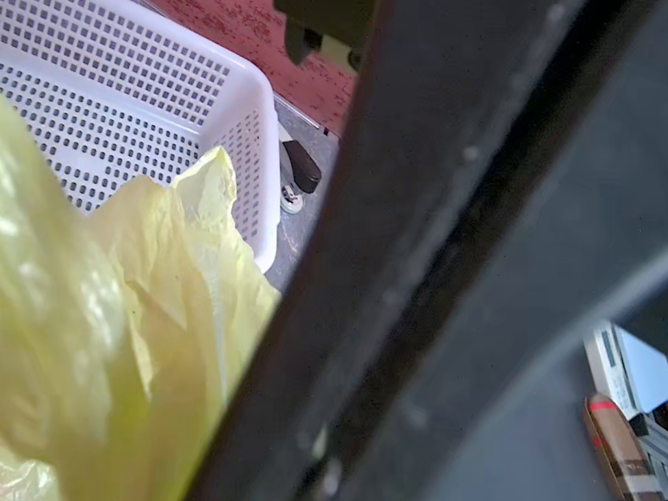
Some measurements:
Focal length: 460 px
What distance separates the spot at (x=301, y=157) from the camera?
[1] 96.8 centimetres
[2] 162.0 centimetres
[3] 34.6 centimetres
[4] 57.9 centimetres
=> 4
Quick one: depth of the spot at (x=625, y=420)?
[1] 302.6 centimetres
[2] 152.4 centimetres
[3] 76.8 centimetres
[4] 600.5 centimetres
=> 3
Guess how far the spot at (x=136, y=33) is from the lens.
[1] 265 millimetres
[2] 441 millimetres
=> 2
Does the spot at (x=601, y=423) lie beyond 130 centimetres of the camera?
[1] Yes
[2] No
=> 2
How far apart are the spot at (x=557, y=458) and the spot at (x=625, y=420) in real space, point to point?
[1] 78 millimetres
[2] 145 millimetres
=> 2
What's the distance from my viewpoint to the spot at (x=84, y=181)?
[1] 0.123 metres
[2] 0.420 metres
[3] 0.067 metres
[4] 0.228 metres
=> 2
